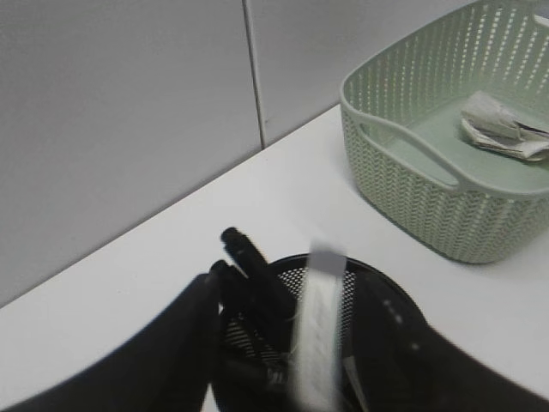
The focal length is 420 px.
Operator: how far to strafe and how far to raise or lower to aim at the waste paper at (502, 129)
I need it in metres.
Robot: right: 0.175, up: 0.001
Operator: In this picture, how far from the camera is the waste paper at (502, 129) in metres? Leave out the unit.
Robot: 0.335
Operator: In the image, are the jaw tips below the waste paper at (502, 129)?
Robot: yes
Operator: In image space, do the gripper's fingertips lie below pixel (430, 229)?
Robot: yes
